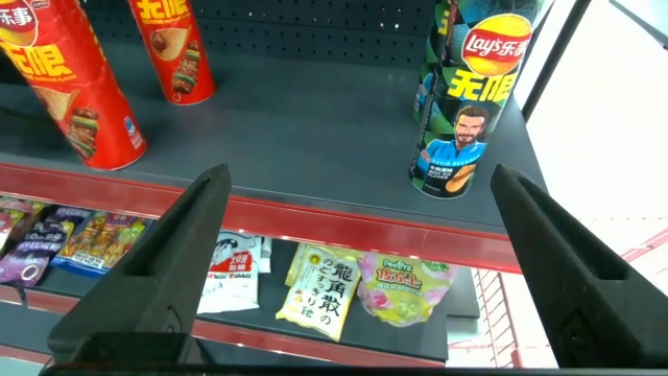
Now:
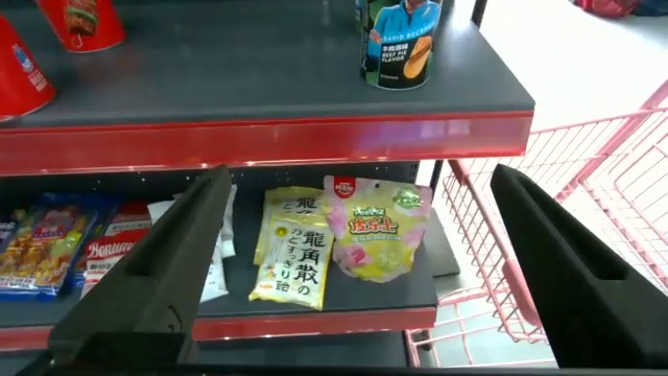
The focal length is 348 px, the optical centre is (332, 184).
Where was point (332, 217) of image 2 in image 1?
[362, 262]
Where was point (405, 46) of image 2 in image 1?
[450, 170]
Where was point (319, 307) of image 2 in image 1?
[337, 338]
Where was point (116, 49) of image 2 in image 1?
[205, 103]
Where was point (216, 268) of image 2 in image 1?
[252, 283]
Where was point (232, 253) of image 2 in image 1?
[267, 270]
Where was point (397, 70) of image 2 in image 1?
[440, 185]
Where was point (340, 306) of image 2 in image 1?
[356, 341]
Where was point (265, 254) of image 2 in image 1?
[297, 278]
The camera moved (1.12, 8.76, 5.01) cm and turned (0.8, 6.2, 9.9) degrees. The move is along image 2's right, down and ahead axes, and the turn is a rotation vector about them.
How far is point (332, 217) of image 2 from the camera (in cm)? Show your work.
Match in image 1: (362, 262)
Lens distortion: small
Without the rotation = (362, 262) rotated by (-0.8, -6.2, -9.9) degrees = (338, 264)
Shift in y = 264 − 217 = 47 px
Pixels from centre = 264 − 184 = 80 px
Depth = (focal length × move down − pixels from centre × move ahead) / shift = (348 × 8.76 − 80 × 5.01) / 47 = (3048.48 − 400.8) / 47 = 2647.68 / 47 = 56.3 cm
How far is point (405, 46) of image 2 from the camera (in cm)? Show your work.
Match in image 1: (450, 170)
Lens distortion: small
Without the rotation = (450, 170) rotated by (-0.8, -6.2, -9.9) degrees = (406, 159)
Shift in y = 159 − 46 = 113 px
Pixels from centre = 159 − 184 = -25 px
Depth = (focal length × move down − pixels from centre × move ahead) / shift = (348 × 8.76 − (-25) × 5.01) / 113 = (3048.48 − (-125.25)) / 113 = 3173.73 / 113 = 28.1 cm
